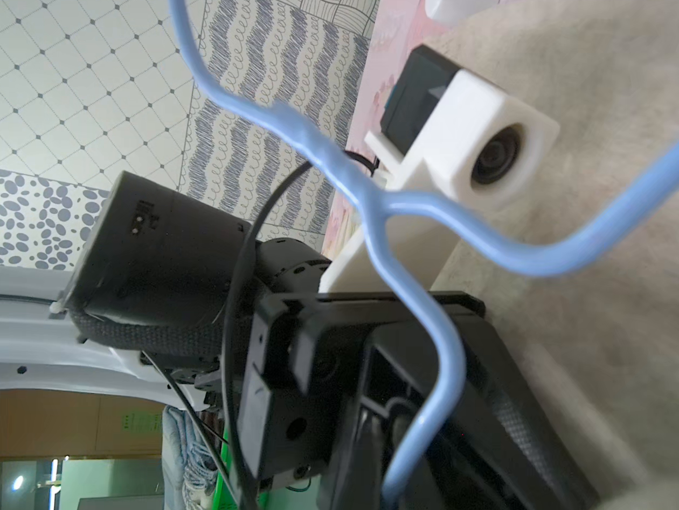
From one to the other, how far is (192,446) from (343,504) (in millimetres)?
804

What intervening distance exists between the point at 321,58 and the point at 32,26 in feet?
1.34

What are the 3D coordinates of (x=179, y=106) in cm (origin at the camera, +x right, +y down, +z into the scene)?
(-25.7, -22.9, 61.9)

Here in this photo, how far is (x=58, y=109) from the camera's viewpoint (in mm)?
595

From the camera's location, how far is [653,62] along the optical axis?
0.10m

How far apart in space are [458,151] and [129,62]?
0.65 meters

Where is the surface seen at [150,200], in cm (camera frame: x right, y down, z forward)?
(-7.3, -2.1, 15.3)

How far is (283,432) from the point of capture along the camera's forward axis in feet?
0.39

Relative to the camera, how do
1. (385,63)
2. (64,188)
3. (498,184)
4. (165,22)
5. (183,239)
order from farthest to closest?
(64,188), (165,22), (385,63), (183,239), (498,184)

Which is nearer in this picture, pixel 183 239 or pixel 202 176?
pixel 183 239

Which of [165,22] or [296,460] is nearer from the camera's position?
[296,460]

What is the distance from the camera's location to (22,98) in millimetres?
582

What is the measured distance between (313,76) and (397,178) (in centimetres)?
59.2

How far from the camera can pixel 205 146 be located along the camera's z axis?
0.65 m

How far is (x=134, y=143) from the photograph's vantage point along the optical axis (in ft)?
2.06

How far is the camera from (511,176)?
0.10m

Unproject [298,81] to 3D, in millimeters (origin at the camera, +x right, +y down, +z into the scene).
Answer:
(-68, -285, 633)

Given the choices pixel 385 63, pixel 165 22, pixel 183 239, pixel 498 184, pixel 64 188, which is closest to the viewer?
pixel 498 184

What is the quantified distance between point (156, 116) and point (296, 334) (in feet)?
2.04

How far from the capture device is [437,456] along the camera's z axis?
92 mm

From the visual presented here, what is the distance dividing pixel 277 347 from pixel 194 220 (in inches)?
2.95

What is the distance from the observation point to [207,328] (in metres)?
0.19

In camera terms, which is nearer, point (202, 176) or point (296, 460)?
point (296, 460)
